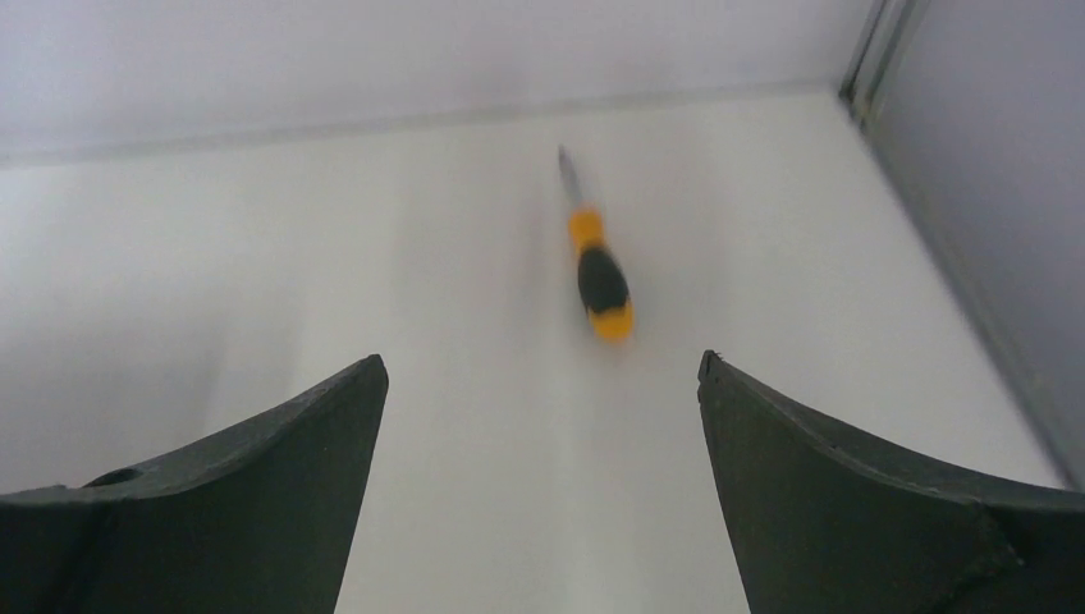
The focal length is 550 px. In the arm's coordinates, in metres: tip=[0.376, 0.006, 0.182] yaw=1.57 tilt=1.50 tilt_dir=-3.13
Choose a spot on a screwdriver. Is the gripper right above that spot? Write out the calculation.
Screwdriver: at (600, 280)
Where the gripper would land: (575, 527)
Offset right in the image ≈ 0.022 m
Offset up in the image ≈ 0.141 m
Image right, in the arm's axes = (cos(yaw), sin(yaw)) = (cos(1.57), sin(1.57)) = (0.001, 1.000)
Image up, in the arm's axes = (-sin(yaw), cos(yaw)) = (-1.000, 0.001)
Move = offset right × image right + offset up × image up = 0.022 × (0.001, 1.000) + 0.141 × (-1.000, 0.001) = (-0.141, 0.022) m
New position = tip + move = (0.376, 0.006) + (-0.141, 0.022) = (0.235, 0.028) m
Distance to move = √((-0.141)² + 0.022²) = 0.143 m
Lined up (within 0.02 m)? 0.143 ≥ 0.02, so no
